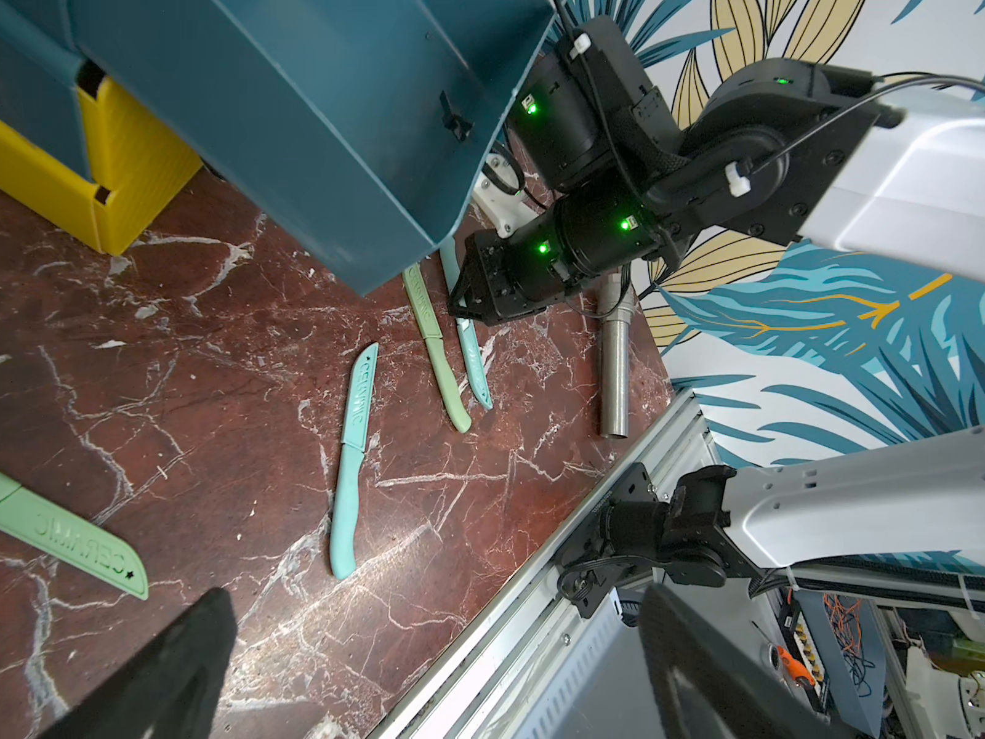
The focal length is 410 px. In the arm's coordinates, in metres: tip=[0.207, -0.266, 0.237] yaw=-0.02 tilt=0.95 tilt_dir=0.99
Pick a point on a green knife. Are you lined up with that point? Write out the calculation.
Green knife: pixel (52, 532)
Where the gripper would land, going straight down: (229, 536)
Error right in the image ≈ -0.088 m
Error up in the image ≈ 0.005 m
Image right, in the arm's axes = (cos(yaw), sin(yaw)) = (cos(-0.02), sin(-0.02)) = (1.000, -0.020)
Image up, in the arm's axes = (-sin(yaw), cos(yaw)) = (0.020, 1.000)
Move = error right × image right + error up × image up = -0.088 × (1.000, -0.020) + 0.005 × (0.020, 1.000) = (-0.088, 0.007) m
New position = tip + move = (0.207, -0.266) + (-0.088, 0.007) = (0.119, -0.259) m
Length of the move = √((-0.088)² + 0.007²) = 0.088 m
Lined up (within 0.02 m)? 0.088 ≥ 0.02, so no
